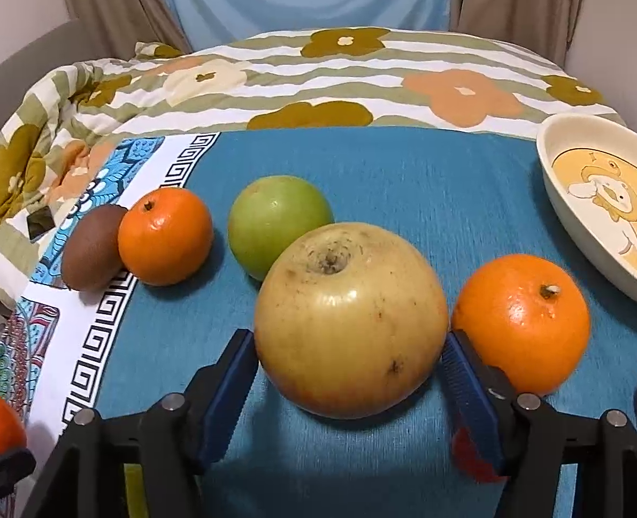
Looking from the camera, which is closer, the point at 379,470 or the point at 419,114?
the point at 379,470

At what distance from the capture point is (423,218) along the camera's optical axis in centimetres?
18.6

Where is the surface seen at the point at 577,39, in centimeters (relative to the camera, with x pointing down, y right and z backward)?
(-86.9, 99.0, -75.8)

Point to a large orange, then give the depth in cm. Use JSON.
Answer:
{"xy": [522, 322], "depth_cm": 9.2}

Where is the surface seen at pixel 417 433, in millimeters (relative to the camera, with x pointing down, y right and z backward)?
(72, 39, -117)

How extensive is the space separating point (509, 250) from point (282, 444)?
15.4 centimetres

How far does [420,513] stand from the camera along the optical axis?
0.096m

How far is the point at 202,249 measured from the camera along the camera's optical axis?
168mm

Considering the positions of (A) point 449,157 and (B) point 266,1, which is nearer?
(A) point 449,157

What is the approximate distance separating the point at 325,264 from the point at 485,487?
112mm

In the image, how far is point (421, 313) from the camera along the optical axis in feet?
0.308

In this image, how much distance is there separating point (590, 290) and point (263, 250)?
178 mm

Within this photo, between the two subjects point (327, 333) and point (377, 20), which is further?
point (377, 20)

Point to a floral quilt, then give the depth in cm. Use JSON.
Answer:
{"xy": [348, 84], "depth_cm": 68.2}

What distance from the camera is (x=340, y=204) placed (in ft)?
0.659

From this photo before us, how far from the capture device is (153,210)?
156 millimetres

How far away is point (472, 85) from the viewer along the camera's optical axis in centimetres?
64.5

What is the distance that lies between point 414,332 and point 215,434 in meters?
0.063

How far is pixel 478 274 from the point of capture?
11.6 cm

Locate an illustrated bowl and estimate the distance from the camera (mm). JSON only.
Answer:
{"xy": [562, 143], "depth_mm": 195}
